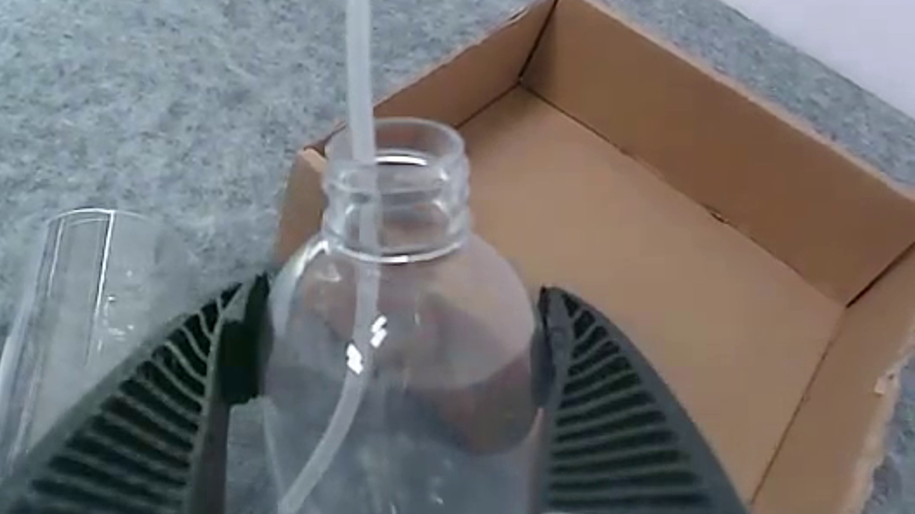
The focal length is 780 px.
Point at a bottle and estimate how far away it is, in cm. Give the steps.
Location: (403, 316)
Edge pixels: (264, 340), (539, 340)
Apparent span = 539 - 264 = 275 px
True span: about 4.2 cm
Depth = focal length * true span / apparent span = 780 * 4.2 / 275 = 11.9 cm
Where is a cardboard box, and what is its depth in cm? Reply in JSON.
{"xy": [639, 183], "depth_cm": 31.2}
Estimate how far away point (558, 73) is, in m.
0.324
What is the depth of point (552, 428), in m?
0.096
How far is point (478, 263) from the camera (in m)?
0.122
